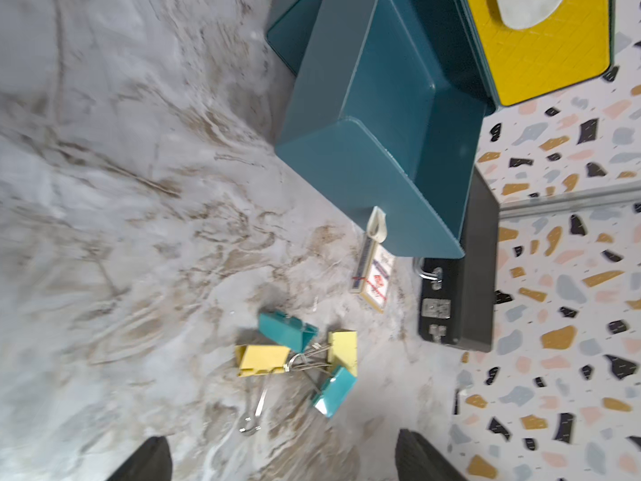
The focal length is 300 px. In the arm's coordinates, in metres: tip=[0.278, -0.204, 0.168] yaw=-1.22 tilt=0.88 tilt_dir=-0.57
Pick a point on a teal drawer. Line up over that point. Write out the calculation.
Teal drawer: pixel (371, 184)
Where the gripper would land: (128, 360)
Offset right in the picture ≈ 0.122 m
Offset up in the picture ≈ 0.113 m
Picture right, in the arm's axes = (cos(yaw), sin(yaw)) = (cos(-1.22), sin(-1.22)) = (0.344, -0.939)
Picture up, in the arm's axes = (-sin(yaw), cos(yaw)) = (0.939, 0.344)
Move = offset right × picture right + offset up × picture up = 0.122 × (0.344, -0.939) + 0.113 × (0.939, 0.344) = (0.148, -0.076) m
Target = tip + move = (0.278, -0.204) + (0.148, -0.076) = (0.426, -0.280) m
Distance to move = √(0.148² + (-0.076)²) = 0.166 m
Already lined up (within 0.02 m)? 0.166 ≥ 0.02, so no
